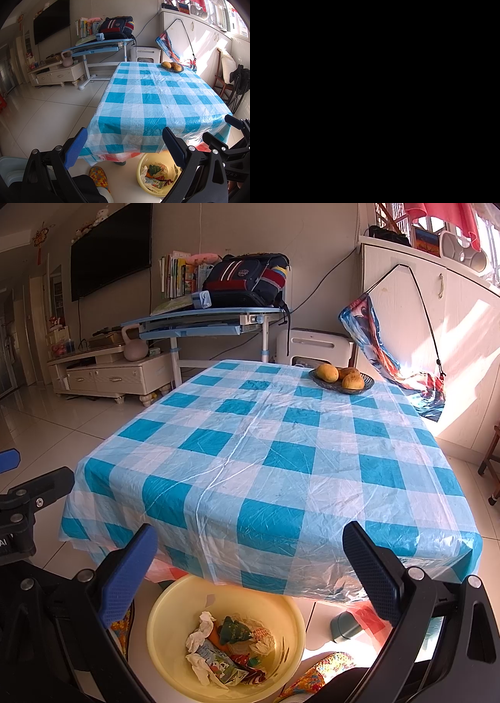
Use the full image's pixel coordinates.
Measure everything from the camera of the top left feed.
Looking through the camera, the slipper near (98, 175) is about 39.0 cm away.
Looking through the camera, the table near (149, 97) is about 29.4 cm away.
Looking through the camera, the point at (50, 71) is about 121.3 cm away.
